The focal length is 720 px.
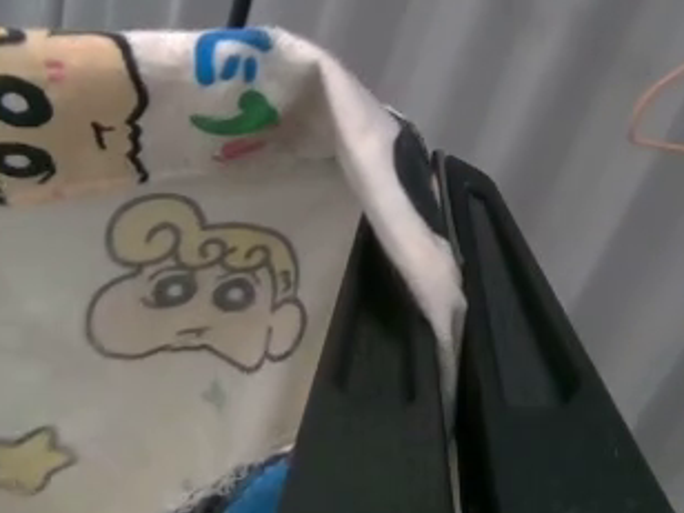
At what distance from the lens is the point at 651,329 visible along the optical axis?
1.262m

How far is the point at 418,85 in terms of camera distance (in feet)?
4.362

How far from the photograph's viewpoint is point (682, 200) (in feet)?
3.798

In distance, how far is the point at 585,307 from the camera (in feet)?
4.314

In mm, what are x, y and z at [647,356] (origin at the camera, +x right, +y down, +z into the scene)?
(548, 177, 1279)

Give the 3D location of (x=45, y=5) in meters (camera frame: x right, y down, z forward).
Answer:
(-0.729, -0.620, 1.743)

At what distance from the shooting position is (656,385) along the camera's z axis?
1286 mm

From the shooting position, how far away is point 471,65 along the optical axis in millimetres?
1261

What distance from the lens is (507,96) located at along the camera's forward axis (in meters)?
1.248

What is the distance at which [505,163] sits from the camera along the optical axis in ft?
4.235

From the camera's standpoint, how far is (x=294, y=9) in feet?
4.655

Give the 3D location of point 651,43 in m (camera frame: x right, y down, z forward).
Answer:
(0.491, -0.338, 1.091)
